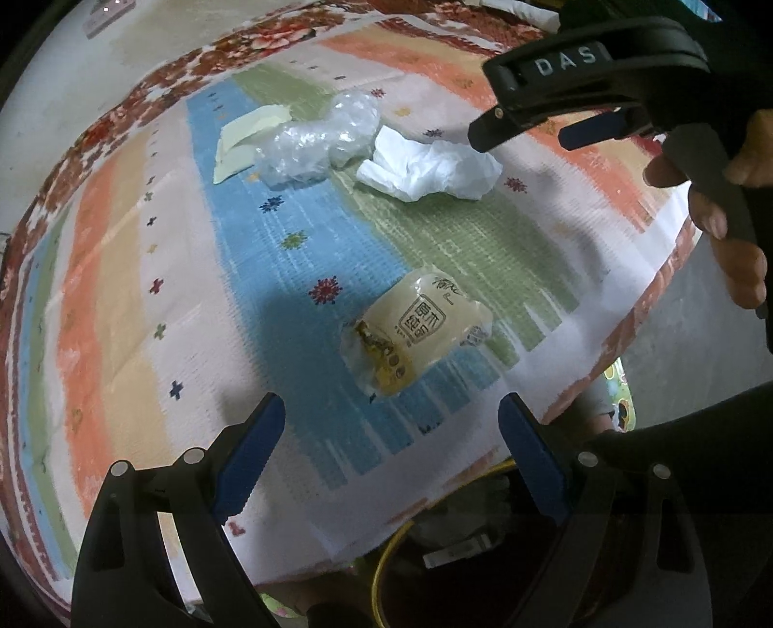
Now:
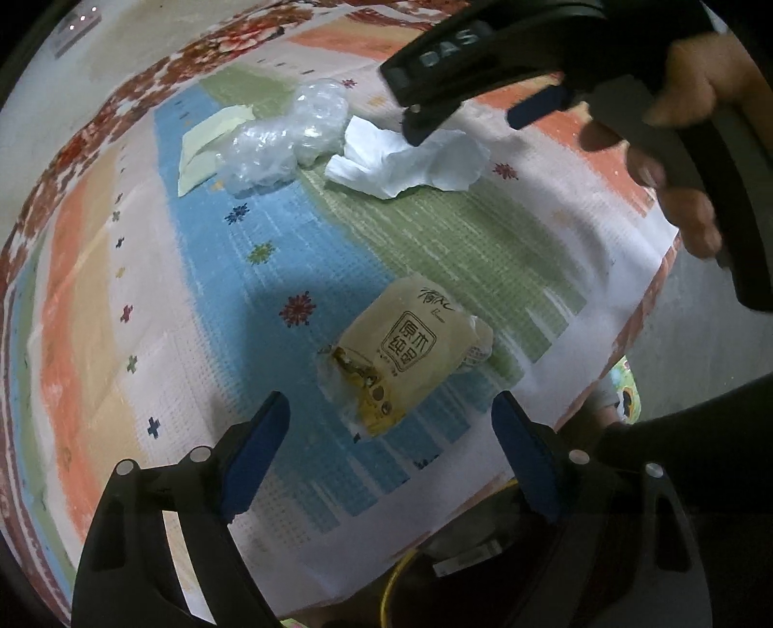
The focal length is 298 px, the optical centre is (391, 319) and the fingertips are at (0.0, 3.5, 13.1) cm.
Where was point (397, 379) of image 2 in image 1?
[411, 350]
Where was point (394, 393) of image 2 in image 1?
[408, 360]
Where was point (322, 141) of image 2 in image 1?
[355, 146]
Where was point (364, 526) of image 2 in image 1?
[368, 485]
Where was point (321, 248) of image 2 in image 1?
[349, 240]
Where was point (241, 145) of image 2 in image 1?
[282, 143]
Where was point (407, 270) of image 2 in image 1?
[423, 263]
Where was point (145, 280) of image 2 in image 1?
[178, 257]
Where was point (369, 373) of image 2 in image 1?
[387, 345]
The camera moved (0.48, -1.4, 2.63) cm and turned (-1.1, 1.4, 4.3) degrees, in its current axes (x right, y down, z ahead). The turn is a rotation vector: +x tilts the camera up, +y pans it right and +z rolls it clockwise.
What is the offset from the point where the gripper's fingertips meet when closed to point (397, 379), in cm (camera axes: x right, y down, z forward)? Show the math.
In image 1: (411, 350)
Lens distortion: small
With the camera's turn undone = (411, 350) rotated by (1.1, -1.4, -4.3) degrees = (406, 343)
Shift in y = 343 - 379 = -36 px
Pixels from centre = 343 - 319 = 24 px
Depth = (focal length * move down - pixels from centre * move ahead) / shift = (298 * (-1.4) - 24 * 2.63) / (-36) = (-417.2 - 63.12) / (-36) = -480.32 / (-36) = 13.3 cm
Right of the camera = (x - centre x) * depth / focal length = (397 - 391) * 13.3 / 298 = 0.3 cm
Down from the camera = (y - centre y) * depth / focal length = (379 - 319) * 13.3 / 298 = 2.7 cm
From the fingertips = (right, down, depth) - fingertips = (0.3, 2.7, 13.3) - (0.0, 3.5, 13.1) = (0.3, -0.8, 0.2) cm
Between the fingers? yes
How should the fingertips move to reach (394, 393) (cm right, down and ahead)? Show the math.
In image 1: (408, 360)
Lens distortion: small
With the camera's turn undone = (408, 360) rotated by (1.1, -1.4, -4.3) degrees = (403, 353)
Shift in y = 353 - 393 = -40 px
Pixels from centre = 353 - 319 = 34 px
Depth = (focal length * move down - pixels from centre * move ahead) / shift = (298 * (-1.4) - 34 * 2.63) / (-40) = (-417.2 - 89.42) / (-40) = -506.62 / (-40) = 12.7 cm
Right of the camera = (x - centre x) * depth / focal length = (394 - 391) * 12.7 / 298 = 0.1 cm
Down from the camera = (y - centre y) * depth / focal length = (393 - 319) * 12.7 / 298 = 3.2 cm
From the fingertips = (right, down, depth) - fingertips = (0.1, 3.2, 12.7) - (0.0, 3.5, 13.1) = (0.1, -0.3, -0.4) cm
Between the fingers? yes
